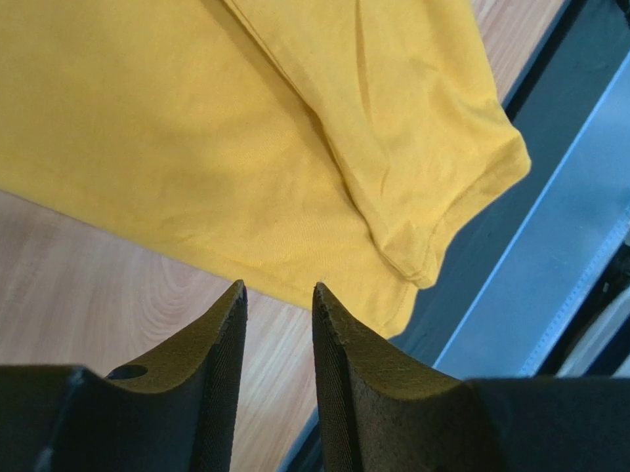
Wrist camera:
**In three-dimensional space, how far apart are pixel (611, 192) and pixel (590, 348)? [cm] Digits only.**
48.5

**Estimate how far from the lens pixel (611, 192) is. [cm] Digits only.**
58.2

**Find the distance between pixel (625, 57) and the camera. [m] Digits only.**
0.407

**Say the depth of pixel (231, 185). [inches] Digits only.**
7.3

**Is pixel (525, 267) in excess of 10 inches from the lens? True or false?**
True.

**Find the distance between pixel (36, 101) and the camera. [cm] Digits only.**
12.4

